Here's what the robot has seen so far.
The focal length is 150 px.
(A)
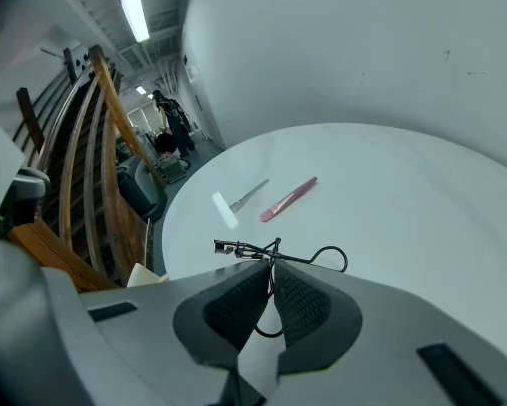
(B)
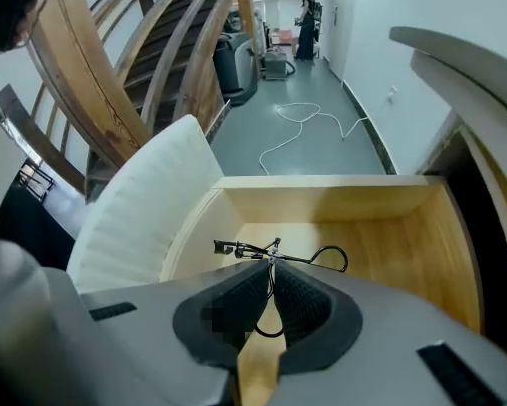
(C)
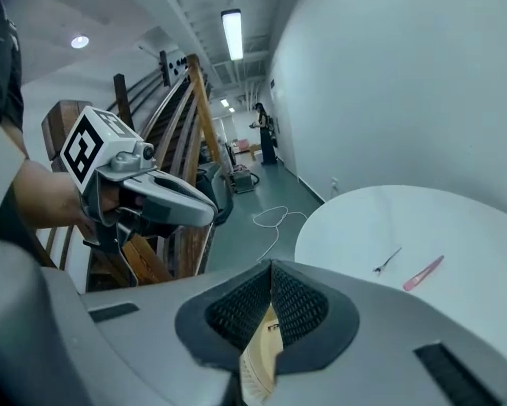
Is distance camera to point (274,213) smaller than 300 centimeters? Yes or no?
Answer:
yes
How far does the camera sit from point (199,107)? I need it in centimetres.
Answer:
198.4 centimeters
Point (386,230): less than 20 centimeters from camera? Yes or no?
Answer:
no
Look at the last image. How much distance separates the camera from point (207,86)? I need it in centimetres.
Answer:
283.9 centimeters
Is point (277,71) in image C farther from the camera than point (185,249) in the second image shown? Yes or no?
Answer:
yes
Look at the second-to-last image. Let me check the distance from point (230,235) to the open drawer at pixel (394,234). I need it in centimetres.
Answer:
25.8 centimeters
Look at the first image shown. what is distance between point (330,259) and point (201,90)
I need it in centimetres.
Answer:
284.2 centimeters
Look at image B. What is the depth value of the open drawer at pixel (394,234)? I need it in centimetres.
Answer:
18.0 centimeters
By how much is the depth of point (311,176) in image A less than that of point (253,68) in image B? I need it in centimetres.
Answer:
112.0 centimeters
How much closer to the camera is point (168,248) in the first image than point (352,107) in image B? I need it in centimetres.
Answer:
99.5 centimeters
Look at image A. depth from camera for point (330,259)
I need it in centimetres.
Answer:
14.4 centimeters
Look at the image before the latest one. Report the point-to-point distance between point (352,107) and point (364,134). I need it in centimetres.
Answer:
50.6 centimeters
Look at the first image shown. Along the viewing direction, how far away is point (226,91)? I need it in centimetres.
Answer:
127.3 centimeters
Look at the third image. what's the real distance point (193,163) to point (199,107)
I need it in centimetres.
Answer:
104.0 centimeters
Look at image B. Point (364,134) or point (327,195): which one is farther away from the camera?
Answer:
point (364,134)
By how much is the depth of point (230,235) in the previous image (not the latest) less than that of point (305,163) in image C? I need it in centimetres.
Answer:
176.1 centimeters
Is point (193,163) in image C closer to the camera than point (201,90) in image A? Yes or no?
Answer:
yes
